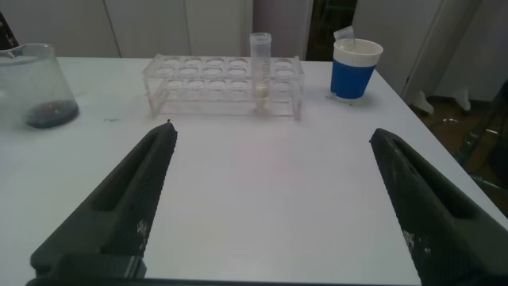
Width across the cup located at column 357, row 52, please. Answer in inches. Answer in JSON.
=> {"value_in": 2.5}
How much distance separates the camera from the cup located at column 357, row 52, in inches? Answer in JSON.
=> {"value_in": 17.1}
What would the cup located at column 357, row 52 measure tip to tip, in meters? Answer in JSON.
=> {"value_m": 0.104}
